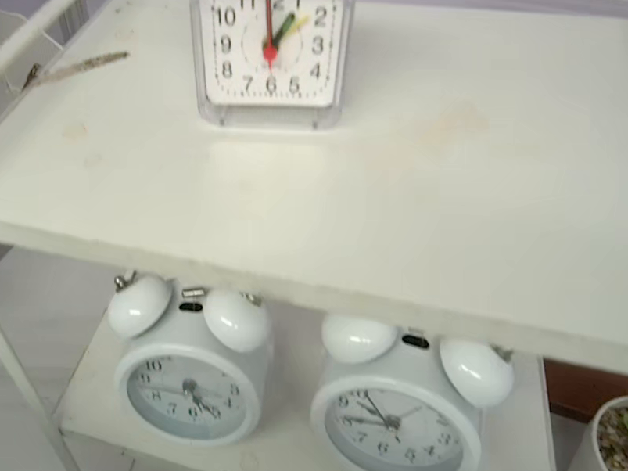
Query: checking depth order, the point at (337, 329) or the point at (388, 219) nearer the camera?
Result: the point at (388, 219)
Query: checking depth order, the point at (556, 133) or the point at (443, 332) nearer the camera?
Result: the point at (443, 332)
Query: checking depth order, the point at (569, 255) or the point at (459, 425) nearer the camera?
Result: the point at (569, 255)
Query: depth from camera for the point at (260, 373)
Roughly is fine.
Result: 271 mm
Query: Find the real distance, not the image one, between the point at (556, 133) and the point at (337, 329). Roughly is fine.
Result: 116 mm
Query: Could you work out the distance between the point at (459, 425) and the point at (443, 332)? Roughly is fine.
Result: 95 mm
